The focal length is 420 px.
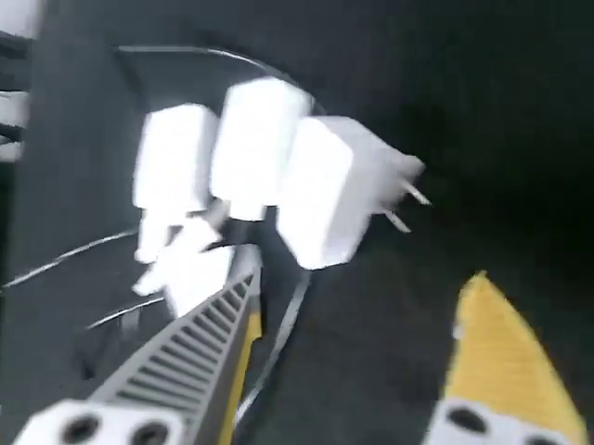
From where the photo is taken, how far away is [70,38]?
12.63 inches

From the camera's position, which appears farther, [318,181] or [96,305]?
[96,305]

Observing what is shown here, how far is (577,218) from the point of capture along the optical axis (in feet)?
0.41

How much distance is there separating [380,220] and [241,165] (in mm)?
64

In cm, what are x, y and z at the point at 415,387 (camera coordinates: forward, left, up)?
(15.3, -4.6, -6.2)

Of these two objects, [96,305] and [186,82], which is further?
[96,305]

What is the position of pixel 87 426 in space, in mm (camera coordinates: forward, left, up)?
(72, 34, -36)

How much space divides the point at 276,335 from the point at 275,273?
2.8 centimetres

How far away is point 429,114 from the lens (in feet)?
0.50

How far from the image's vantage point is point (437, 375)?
0.15 m

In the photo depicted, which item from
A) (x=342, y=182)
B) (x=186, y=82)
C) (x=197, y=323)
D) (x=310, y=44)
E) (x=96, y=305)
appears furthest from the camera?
(x=96, y=305)

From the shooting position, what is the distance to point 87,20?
0.30m

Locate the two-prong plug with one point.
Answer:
(329, 195)

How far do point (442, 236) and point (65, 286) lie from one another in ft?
0.91

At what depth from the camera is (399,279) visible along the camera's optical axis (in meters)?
0.16

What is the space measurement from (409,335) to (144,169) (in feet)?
0.47

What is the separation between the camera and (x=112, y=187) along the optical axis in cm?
27.8

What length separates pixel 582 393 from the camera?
12.3 cm
